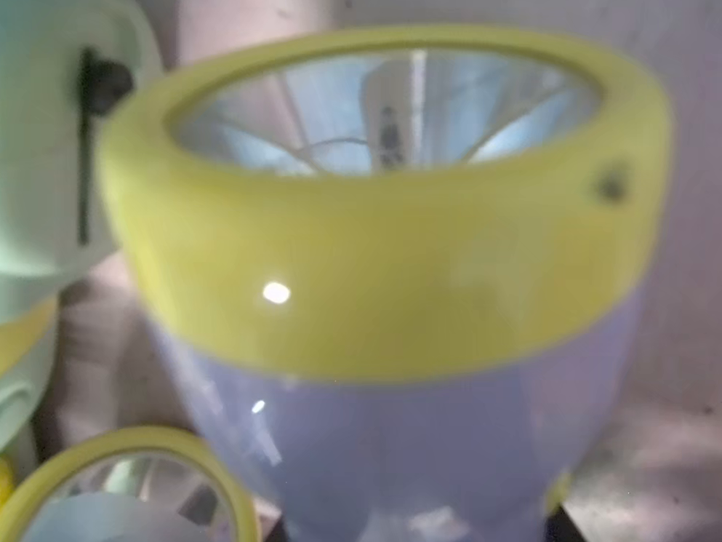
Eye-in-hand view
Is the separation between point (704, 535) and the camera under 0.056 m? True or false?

False

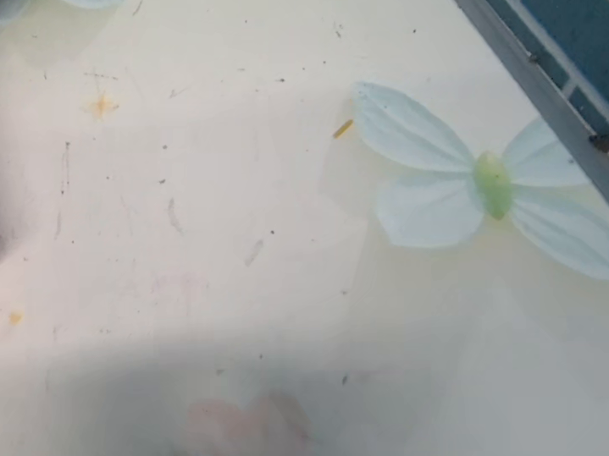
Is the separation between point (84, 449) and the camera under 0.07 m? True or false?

False

